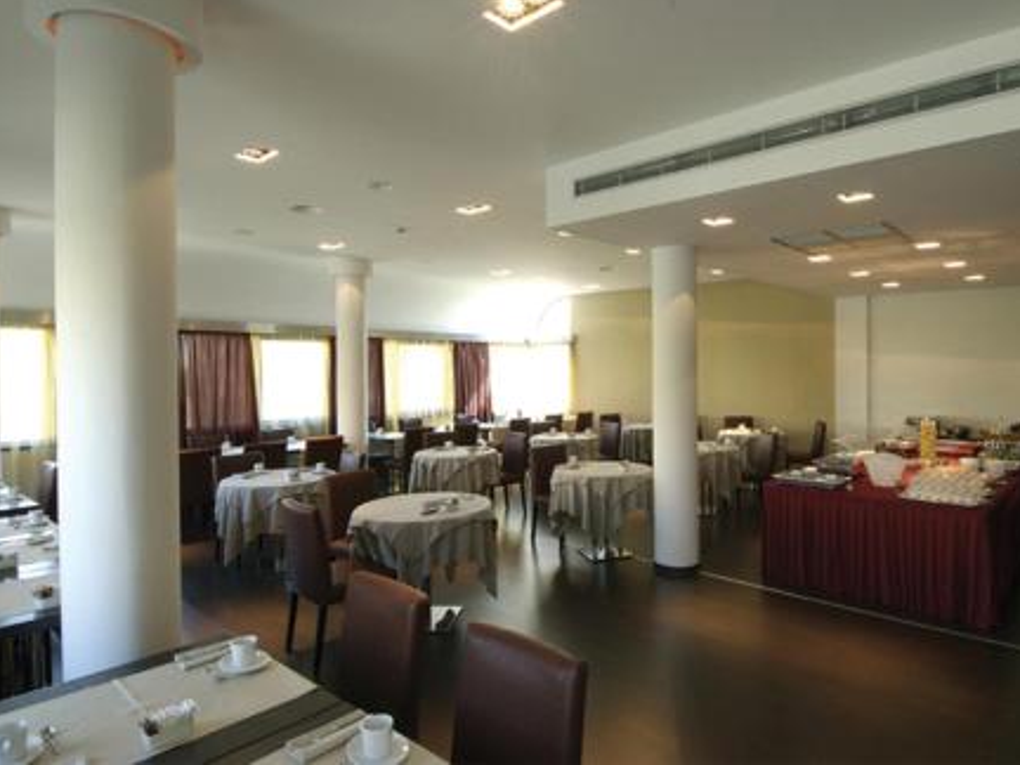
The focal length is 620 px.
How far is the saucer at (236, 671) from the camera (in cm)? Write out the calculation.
Edge pixels: (213, 669), (272, 659)
True size ≈ 17.8 cm
Apparent size = √((272 - 213)² + (669 - 659)²) = 60 px
Distance from the camera = focal length · true size / apparent size = 620 · 17.8 / 60 = 183.9 cm
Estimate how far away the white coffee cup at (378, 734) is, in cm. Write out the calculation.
Edge pixels: (375, 713), (375, 761)
True size ≈ 11.0 cm
Apparent size = 761 - 713 = 48 px
Distance from the camera = focal length · true size / apparent size = 620 · 11.0 / 48 = 142.1 cm
